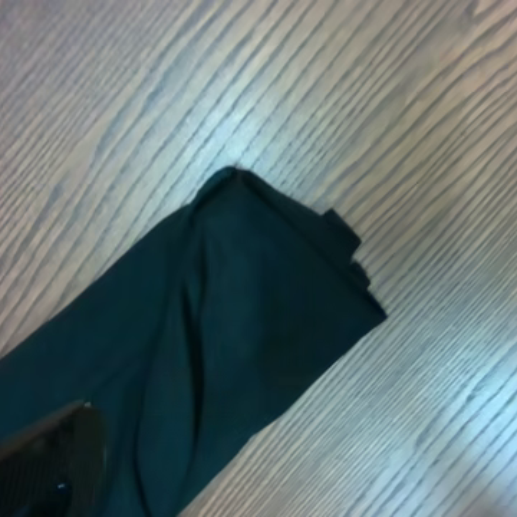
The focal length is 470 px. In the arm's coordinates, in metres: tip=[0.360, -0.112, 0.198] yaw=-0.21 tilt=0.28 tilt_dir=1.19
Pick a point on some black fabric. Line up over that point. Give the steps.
Black fabric: pixel (224, 313)
Spot straight below the gripper: (306, 264)
Gap right in the picture ≈ -0.051 m
Gap up in the picture ≈ -0.031 m
Picture right, in the arm's axes = (cos(yaw), sin(yaw)) = (cos(-0.21), sin(-0.21)) = (0.978, -0.208)
Picture up, in the arm's axes = (-sin(yaw), cos(yaw)) = (0.208, 0.978)
Move = gap right * picture right + gap up * picture up = -0.051 * (0.978, -0.208) + (-0.031) * (0.208, 0.978) = (-0.056, -0.020) m
Target = tip + move = (0.360, -0.112) + (-0.056, -0.020) = (0.304, -0.132) m
Distance to move = sqrt((-0.056)^2 + (-0.020)^2) = 0.059 m
Lined up before the move (within 0.02 m)? 0.059 >= 0.02, so no
